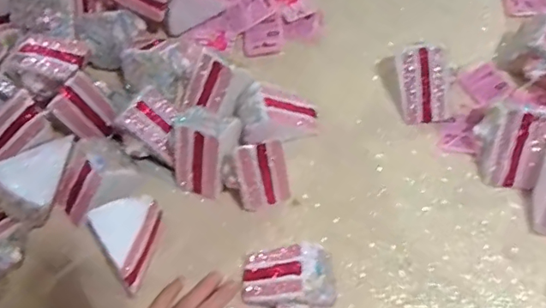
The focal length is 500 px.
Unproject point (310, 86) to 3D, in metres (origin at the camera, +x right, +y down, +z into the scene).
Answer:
(0.044, -0.079, 0.580)

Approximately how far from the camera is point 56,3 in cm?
56.9

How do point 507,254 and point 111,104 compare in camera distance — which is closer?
point 507,254

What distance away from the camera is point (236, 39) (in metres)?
0.612

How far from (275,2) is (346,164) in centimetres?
22.4

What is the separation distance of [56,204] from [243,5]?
0.313 m

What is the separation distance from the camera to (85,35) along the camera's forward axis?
0.576 meters

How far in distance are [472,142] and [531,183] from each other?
0.238 ft

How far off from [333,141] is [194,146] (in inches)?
6.29

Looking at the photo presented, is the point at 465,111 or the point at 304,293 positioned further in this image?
the point at 465,111

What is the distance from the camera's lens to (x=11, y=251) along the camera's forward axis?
510 mm

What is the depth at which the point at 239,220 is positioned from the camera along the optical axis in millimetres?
541

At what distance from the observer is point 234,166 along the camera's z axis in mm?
492

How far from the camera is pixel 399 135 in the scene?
22.36 inches

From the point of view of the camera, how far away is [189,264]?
1.736 feet

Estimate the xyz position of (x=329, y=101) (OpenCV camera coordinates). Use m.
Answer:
(0.065, -0.060, 0.577)

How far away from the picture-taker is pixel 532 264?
496mm

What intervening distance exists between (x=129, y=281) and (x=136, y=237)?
0.039 meters

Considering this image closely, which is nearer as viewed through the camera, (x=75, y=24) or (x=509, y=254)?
(x=509, y=254)

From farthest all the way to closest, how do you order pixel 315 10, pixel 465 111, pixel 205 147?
pixel 315 10 > pixel 465 111 > pixel 205 147

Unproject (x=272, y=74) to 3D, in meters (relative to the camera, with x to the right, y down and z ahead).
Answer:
(-0.001, -0.094, 0.590)

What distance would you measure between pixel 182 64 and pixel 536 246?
1.400 ft

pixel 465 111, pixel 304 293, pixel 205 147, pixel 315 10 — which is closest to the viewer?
pixel 304 293
